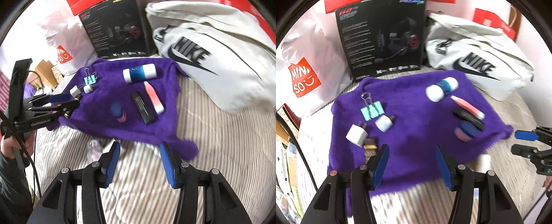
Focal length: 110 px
Q1. Checking: how far is the teal binder clip at (x=372, y=110) from my camera right now (centimeters)? A rough figure will do.
A1. 20 cm

Q2. Checking: how far is the white plug adapter at (x=385, y=122) from my camera right now (centimeters)? A rough figure will do.
A2. 18 cm

Q3. Checking: how far is the white charger cube at (x=357, y=135) from my camera right now (centimeters)? A rough figure will do.
A3. 16 cm

Q4. Checking: how far is the white Nike bag at (x=483, y=58) from my camera right now (centimeters)? A rough figure will do.
A4. 20 cm

Q5. Checking: how far is point (x=343, y=51) from my camera right now (centimeters)? A rough figure will do.
A5. 18 cm

Q6. Checking: how far is the blue-and-white cylinder at (x=442, y=89) from my camera right now (centimeters)? A rough figure will do.
A6. 21 cm

Q7. How far into the scene is the black headset box at (x=383, y=38), counting from the camera (centimeters)? A rough figure will do.
A7. 19 cm

Q8. Is the purple fuzzy cloth at (x=410, y=127) in excess of 9 cm from the lens?
A8. yes

